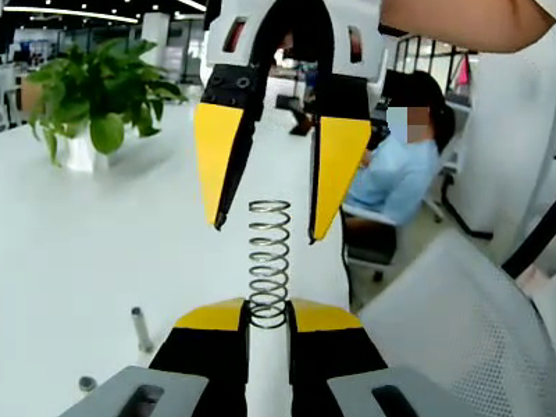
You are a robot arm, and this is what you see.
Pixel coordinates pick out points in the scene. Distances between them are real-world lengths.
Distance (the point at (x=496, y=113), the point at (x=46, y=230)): 2.696 metres.
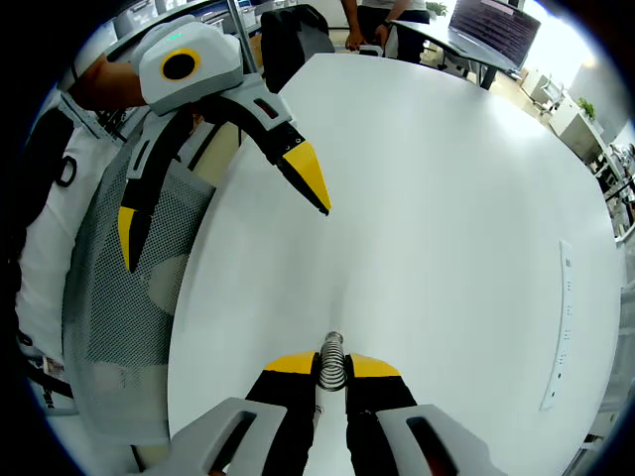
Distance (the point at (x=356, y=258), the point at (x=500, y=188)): 0.253 metres.
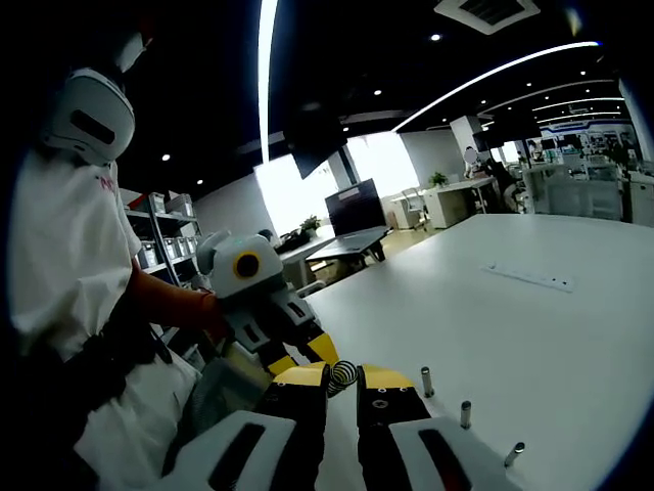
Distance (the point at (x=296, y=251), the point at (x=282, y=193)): 2.131 metres.
